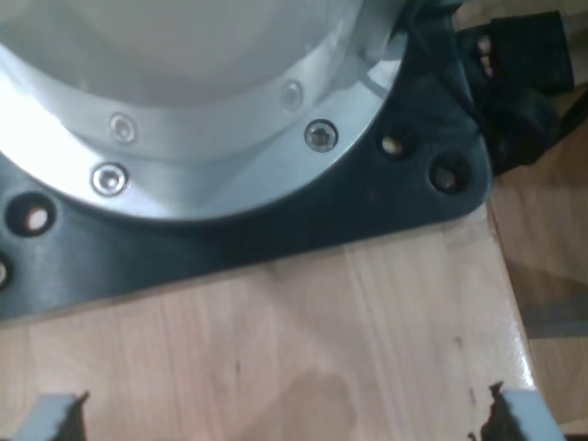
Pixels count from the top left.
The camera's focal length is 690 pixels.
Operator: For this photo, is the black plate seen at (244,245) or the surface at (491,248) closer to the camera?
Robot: the black plate seen at (244,245)
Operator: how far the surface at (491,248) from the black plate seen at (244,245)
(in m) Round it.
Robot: 0.07 m
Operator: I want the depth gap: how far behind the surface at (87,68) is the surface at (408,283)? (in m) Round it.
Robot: 0.10 m
